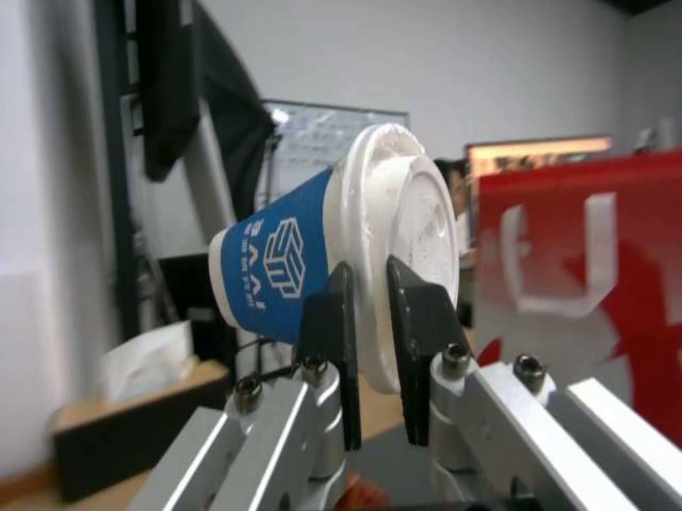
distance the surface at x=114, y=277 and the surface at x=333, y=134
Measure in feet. ~7.3ft
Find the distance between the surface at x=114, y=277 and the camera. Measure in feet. Roughly 2.2ft from the viewpoint.
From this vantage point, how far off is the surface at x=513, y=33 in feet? That's 12.3ft.
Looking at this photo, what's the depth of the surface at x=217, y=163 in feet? It's 3.7ft away.
